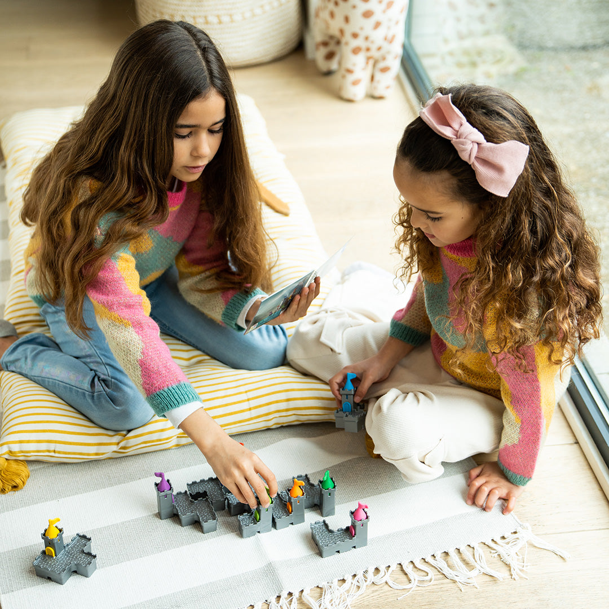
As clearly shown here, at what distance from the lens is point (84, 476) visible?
1.24 metres

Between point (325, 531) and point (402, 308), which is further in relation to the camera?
point (402, 308)

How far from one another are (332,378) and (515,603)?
474 millimetres

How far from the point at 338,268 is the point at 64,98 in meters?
1.38

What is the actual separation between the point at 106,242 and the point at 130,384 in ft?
0.94

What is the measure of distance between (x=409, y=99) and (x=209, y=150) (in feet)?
5.26

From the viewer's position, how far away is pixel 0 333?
4.67 ft

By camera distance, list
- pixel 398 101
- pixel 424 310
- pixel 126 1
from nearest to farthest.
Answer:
pixel 424 310 < pixel 398 101 < pixel 126 1

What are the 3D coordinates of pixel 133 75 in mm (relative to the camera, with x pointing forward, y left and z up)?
(1046, 248, 333)

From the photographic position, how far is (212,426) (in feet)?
3.53

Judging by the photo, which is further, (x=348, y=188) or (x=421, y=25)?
(x=421, y=25)

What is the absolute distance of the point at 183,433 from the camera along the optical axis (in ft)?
4.24

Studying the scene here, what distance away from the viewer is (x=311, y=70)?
9.08 feet

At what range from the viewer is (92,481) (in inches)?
48.3

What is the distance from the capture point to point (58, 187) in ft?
3.65

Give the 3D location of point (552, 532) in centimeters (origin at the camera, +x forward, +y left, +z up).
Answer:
(117, -40, -37)

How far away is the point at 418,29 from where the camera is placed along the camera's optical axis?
8.77ft

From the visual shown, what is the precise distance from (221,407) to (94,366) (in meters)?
0.24

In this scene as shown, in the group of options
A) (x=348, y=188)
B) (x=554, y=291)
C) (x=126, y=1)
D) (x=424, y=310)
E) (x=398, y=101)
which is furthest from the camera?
(x=126, y=1)

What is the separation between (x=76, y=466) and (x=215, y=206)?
52 cm

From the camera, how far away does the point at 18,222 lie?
175 centimetres

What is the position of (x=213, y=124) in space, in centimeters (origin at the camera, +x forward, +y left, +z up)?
(111, 14, 28)

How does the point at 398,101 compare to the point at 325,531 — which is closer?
the point at 325,531
